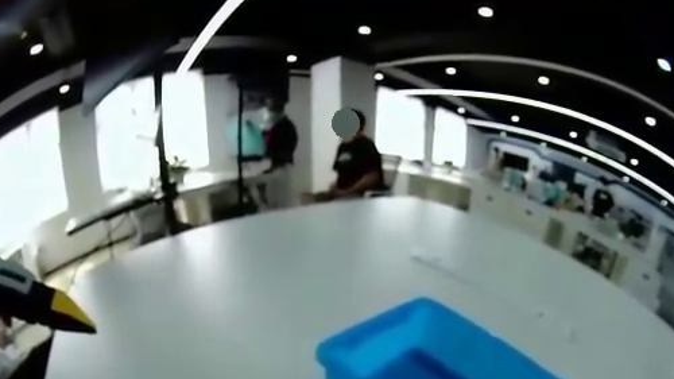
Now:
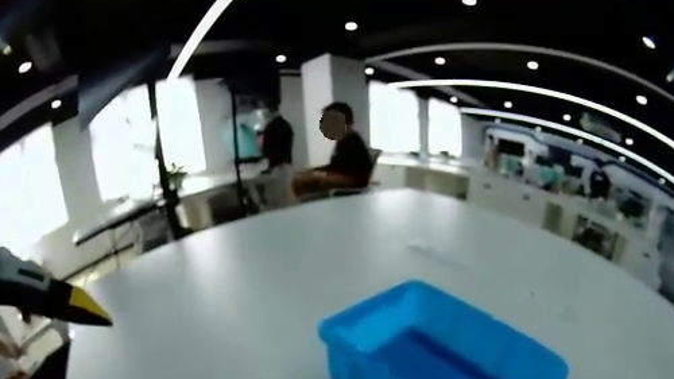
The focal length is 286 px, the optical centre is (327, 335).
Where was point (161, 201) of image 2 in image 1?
[158, 194]
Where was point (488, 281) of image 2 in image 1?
[495, 299]
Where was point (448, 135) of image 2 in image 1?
[452, 145]
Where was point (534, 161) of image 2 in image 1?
[537, 176]
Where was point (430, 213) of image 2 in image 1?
[435, 224]
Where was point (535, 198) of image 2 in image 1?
[537, 214]
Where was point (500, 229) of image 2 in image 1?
[506, 244]
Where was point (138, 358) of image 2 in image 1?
[121, 364]
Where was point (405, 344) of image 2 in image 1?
[409, 368]
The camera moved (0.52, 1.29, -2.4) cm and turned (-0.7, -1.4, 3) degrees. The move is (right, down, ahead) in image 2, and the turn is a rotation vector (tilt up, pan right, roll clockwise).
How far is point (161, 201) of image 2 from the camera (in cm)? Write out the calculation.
Match in image 1: (158, 194)
Lens distortion: too large to triangulate
Estimated depth: about 63.2 cm
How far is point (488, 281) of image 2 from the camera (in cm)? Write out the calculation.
Match in image 1: (495, 299)
Lens distortion: too large to triangulate
Estimated depth: about 37.9 cm
